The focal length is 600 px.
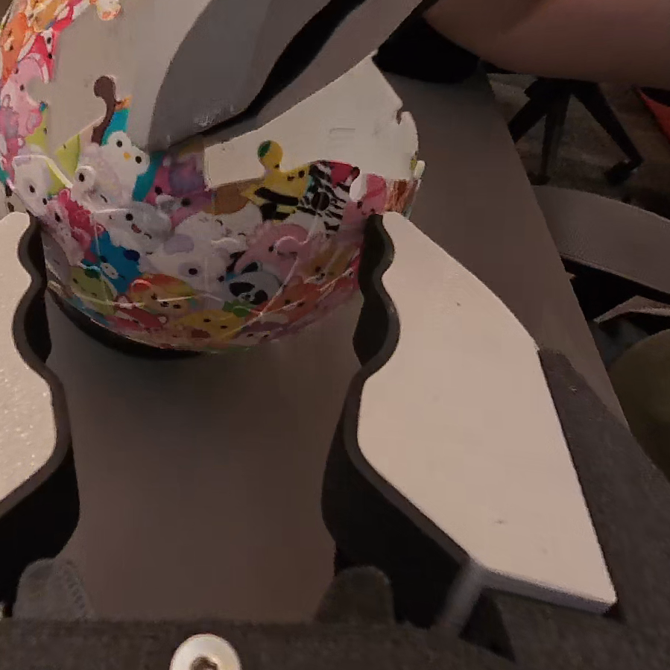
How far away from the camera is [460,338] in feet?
0.321

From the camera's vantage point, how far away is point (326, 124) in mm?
129

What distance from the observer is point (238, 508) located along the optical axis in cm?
20.7

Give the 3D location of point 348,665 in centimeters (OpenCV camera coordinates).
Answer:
(0.0, 2.7, 5.6)

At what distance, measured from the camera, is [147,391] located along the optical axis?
0.205 meters

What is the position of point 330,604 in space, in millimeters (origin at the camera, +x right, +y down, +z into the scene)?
(-2, 25, 63)

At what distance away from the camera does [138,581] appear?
182mm

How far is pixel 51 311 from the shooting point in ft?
0.644

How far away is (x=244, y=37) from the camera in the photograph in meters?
0.090

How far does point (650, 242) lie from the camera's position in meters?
0.607

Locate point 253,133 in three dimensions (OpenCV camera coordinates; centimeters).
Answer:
(-1.8, -4.2, 11.8)

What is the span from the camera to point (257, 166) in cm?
12.0
